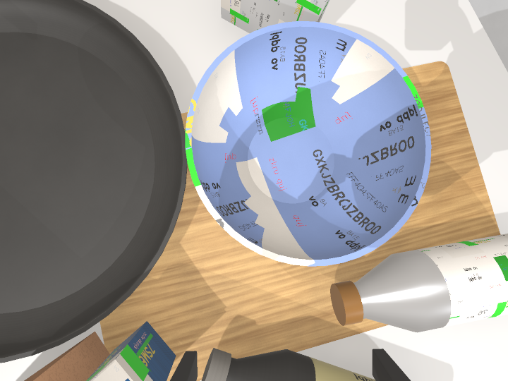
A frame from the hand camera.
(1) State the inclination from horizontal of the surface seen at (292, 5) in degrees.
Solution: 90
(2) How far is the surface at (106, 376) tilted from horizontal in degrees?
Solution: 0
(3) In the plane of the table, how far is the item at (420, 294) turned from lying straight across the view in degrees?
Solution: 9
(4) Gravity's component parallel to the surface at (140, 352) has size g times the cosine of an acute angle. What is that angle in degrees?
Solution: 0
